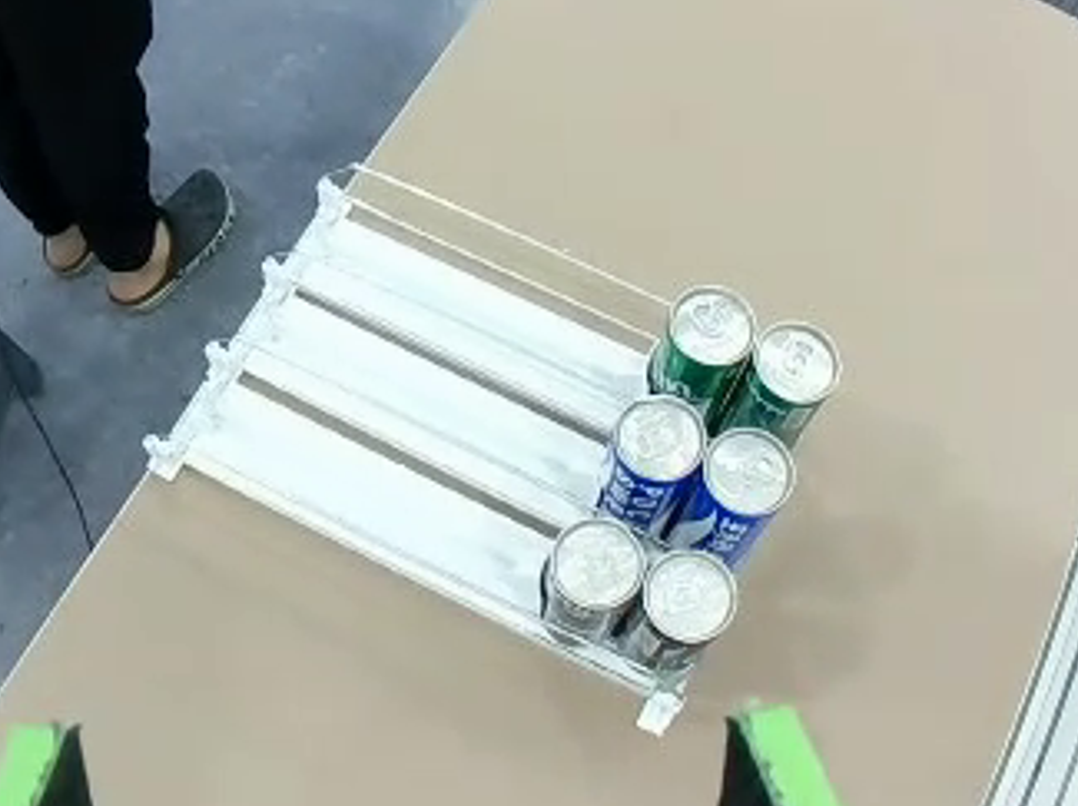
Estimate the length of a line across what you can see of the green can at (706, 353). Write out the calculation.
Actual span ≈ 5.0 cm
Endpoints: (664, 334), (743, 369)
Span in pixels = sqrt((743 - 664)^2 + (369 - 334)^2) = 86 px
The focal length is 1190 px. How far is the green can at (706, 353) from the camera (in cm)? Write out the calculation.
Distance from the camera = focal length * actual span / span in pixels = 1190 * 5.0 / 86 = 69.2 cm
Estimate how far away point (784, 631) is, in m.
0.735
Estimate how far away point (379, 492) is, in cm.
77.8
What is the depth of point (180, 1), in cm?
213.2
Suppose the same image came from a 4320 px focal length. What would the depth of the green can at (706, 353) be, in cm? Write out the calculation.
Distance from the camera = focal length * actual span / span in pixels = 4320 * 5.0 / 86 = 251.2 cm
